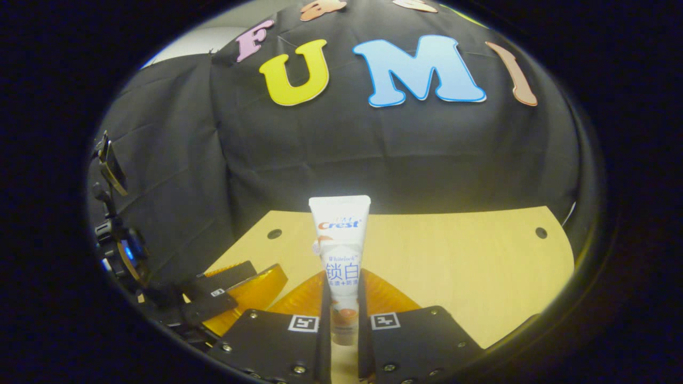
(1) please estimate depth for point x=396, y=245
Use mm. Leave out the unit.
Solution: 391
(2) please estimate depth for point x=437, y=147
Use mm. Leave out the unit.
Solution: 418
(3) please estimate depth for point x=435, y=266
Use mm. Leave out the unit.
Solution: 295
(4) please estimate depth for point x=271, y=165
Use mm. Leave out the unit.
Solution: 674
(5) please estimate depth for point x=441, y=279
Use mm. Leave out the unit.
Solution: 260
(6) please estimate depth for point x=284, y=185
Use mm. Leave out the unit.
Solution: 700
